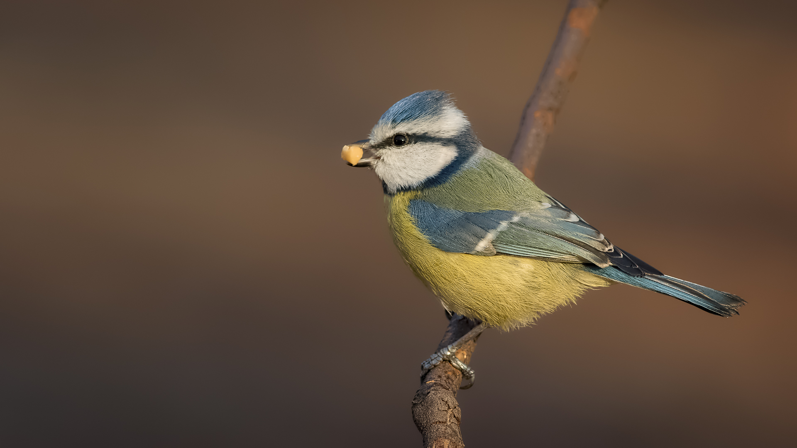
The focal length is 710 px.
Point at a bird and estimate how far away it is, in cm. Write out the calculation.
Location: (491, 227)
Edges: (348, 144), (737, 313)
Span in pixels = √((737 − 348)² + (313 − 144)²) = 424 px
True span ≈ 11.3 cm
Distance = focal length × true span ÷ span in pixels = 710 × 11.3 ÷ 424 = 18.9 cm
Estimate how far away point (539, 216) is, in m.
0.190
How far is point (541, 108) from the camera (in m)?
0.210
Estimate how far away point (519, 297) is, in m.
0.187
